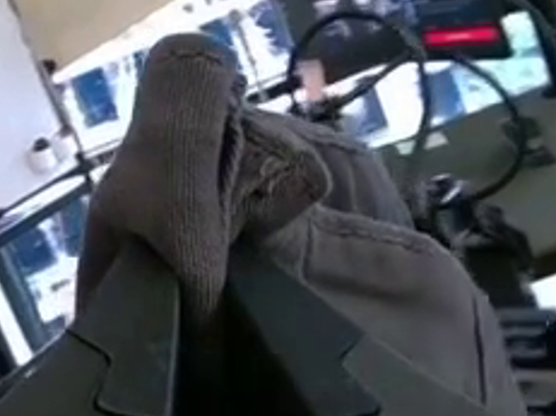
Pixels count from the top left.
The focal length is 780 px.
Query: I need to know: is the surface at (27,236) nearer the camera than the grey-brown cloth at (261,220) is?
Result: no
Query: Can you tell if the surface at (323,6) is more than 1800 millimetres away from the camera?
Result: no
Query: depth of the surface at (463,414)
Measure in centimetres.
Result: 6.6 centimetres
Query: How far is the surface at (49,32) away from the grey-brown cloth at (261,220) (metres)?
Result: 3.408 metres
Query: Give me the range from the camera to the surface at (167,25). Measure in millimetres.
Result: 3328 millimetres
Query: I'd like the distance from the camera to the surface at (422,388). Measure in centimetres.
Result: 7.0 centimetres
